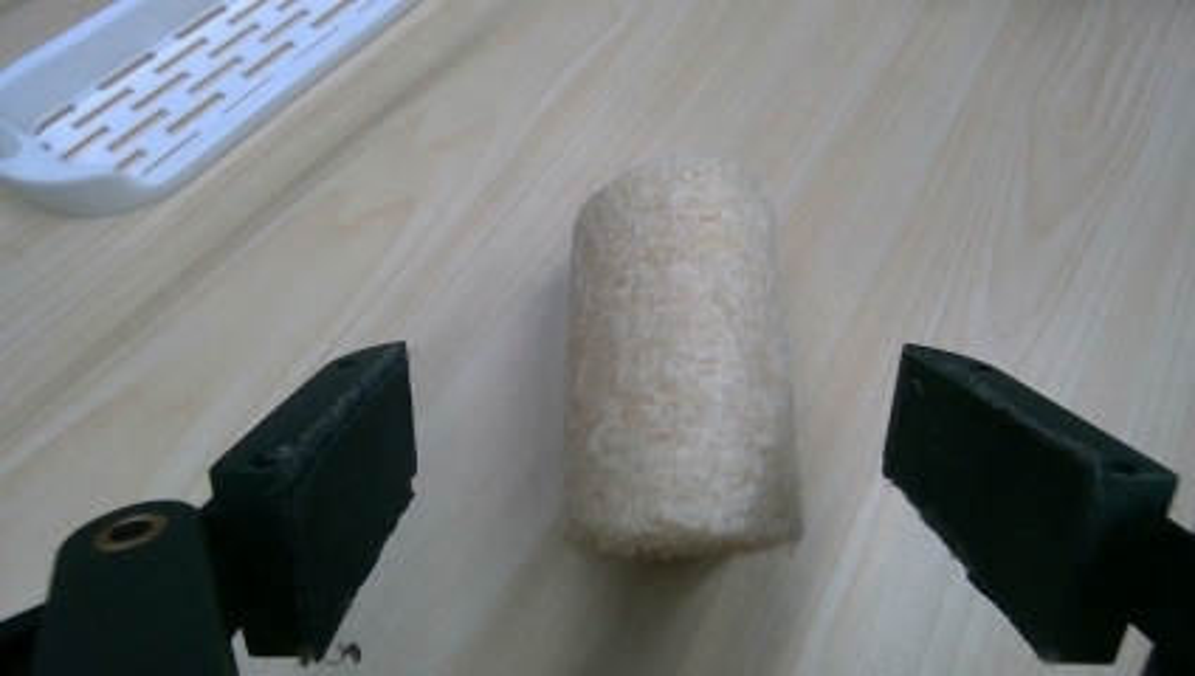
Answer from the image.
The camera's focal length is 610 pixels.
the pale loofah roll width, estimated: 4 centimetres
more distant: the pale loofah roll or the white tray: The white tray
